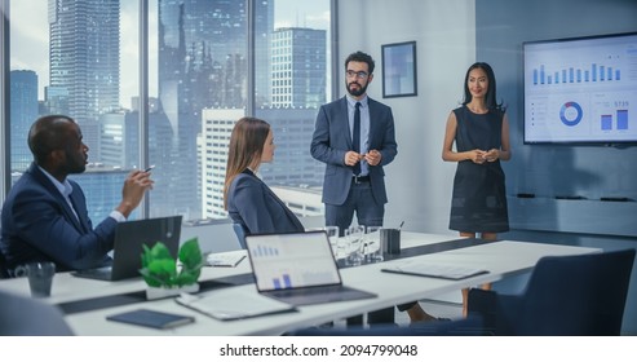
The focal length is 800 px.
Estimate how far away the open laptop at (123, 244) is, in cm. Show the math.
Edge pixels: (72, 273), (181, 216)
Actual size ≈ 41.9 cm
Size in pixels = √((181 - 72)² + (273 - 216)²) = 123 px
Distance from the camera = focal length × actual size / size in pixels = 800 × 41.9 / 123 = 272.5 cm
